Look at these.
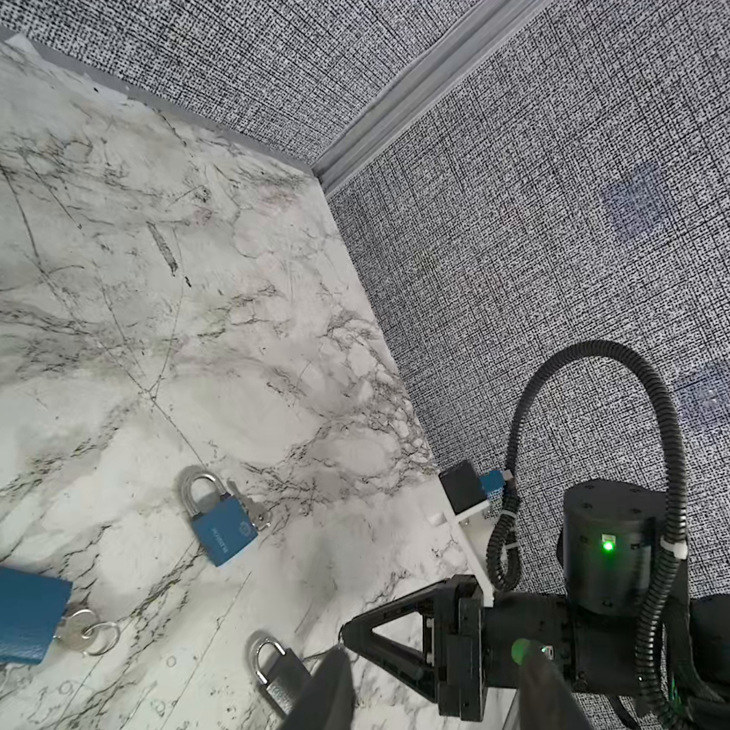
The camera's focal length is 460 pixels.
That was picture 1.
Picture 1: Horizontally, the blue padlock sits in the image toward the left.
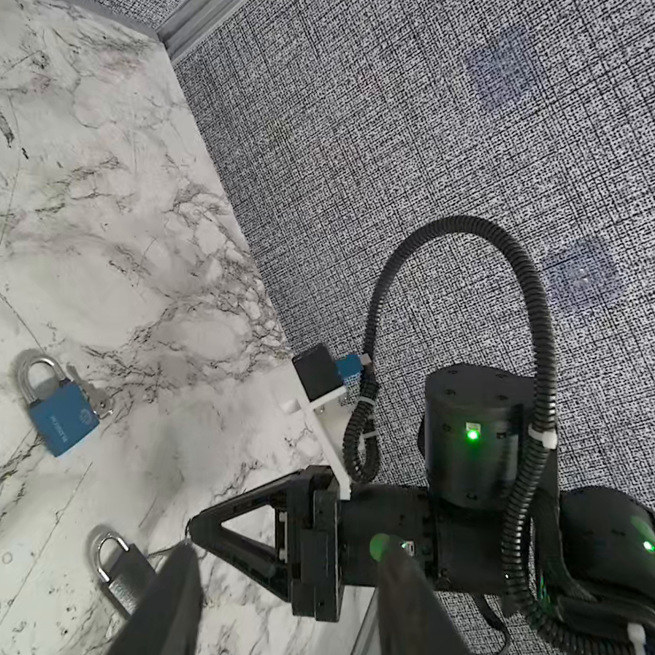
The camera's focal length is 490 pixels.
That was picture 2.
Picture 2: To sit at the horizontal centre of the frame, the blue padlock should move right.
